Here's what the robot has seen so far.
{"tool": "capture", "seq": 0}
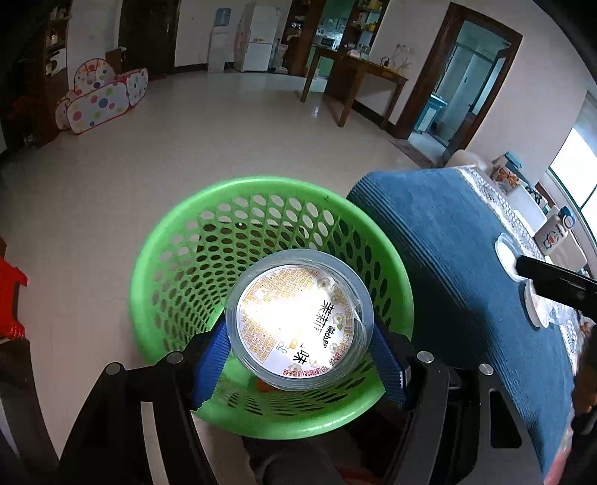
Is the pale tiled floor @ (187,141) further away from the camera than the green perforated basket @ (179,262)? yes
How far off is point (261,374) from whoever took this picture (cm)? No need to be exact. 9 centimetres
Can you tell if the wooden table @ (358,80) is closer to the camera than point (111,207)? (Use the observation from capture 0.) no
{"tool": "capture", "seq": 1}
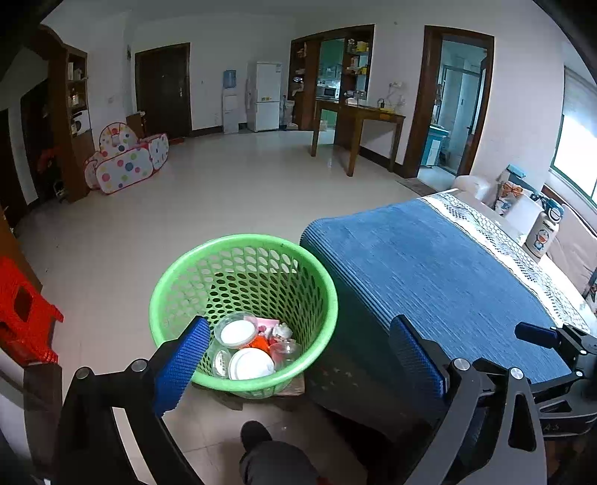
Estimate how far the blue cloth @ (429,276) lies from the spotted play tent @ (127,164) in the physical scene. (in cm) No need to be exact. 283 centimetres
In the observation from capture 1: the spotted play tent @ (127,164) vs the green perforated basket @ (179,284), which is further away the spotted play tent
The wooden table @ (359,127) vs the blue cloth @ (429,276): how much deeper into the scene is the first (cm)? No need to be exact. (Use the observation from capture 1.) 171 centimetres
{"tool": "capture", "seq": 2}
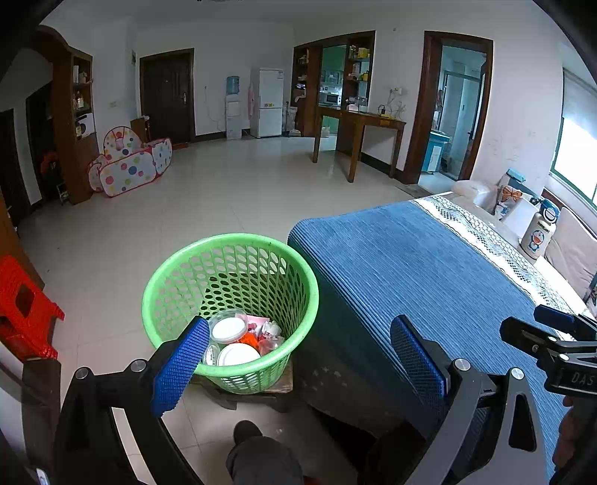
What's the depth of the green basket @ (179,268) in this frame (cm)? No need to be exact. 36 centimetres
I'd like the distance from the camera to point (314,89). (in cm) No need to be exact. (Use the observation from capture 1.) 368 centimetres
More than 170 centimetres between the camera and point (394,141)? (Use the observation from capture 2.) yes
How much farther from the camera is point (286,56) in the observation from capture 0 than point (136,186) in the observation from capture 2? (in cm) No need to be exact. 104 centimetres
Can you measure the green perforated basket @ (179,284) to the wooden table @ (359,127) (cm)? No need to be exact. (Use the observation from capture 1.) 230 centimetres
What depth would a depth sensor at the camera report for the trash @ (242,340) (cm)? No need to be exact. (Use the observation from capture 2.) 44 centimetres
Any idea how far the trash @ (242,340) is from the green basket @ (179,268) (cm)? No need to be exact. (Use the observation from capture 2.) 19 centimetres
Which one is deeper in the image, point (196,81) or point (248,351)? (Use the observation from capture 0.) point (196,81)
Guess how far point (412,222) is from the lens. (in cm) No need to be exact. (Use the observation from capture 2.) 45 centimetres
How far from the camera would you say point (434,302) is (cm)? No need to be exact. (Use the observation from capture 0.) 21 centimetres
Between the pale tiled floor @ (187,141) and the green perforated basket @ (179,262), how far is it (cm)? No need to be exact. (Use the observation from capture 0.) 159 centimetres
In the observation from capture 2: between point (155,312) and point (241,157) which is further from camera point (241,157)
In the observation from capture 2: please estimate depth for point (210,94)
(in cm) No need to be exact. 338 centimetres
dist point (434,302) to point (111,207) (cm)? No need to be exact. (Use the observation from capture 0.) 141 centimetres
